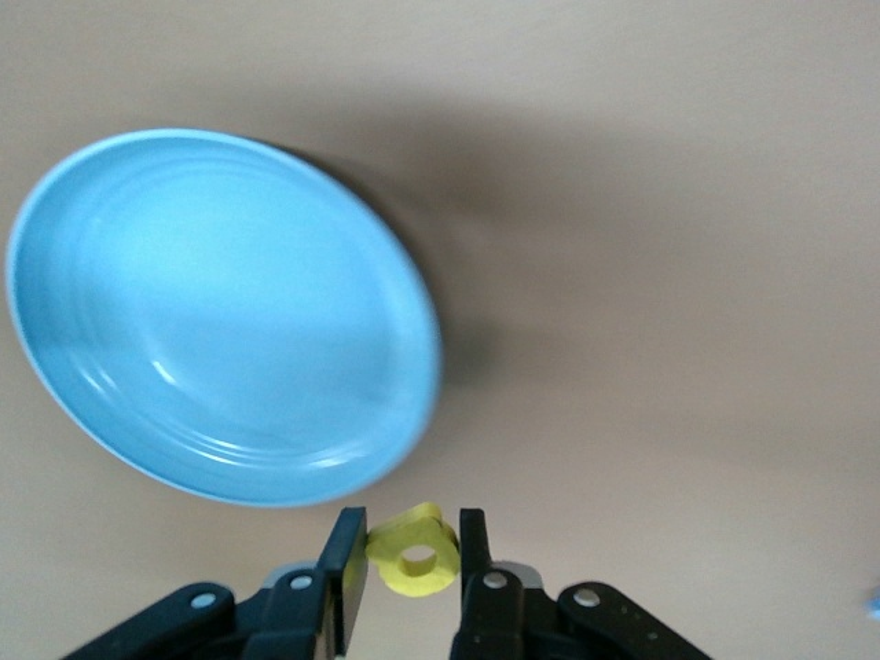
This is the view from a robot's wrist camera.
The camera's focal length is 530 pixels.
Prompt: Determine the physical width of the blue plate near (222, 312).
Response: 200 millimetres.

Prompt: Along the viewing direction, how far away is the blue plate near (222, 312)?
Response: 262 millimetres.

